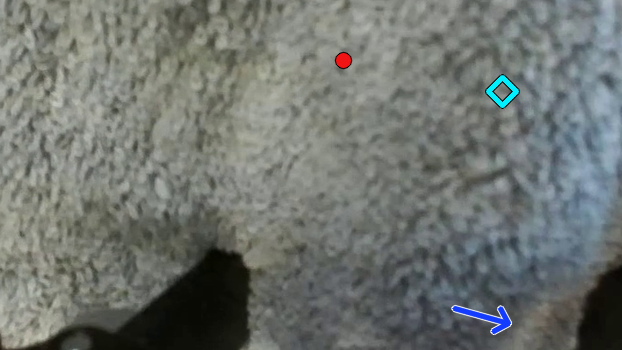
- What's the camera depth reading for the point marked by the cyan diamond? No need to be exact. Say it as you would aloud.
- Twelve centimetres.
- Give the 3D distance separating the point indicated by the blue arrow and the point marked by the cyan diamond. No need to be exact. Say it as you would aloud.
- Five centimetres.
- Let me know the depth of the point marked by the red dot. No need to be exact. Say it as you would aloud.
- Thirteen centimetres.
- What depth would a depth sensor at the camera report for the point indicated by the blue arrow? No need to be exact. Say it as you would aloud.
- Fourteen centimetres.
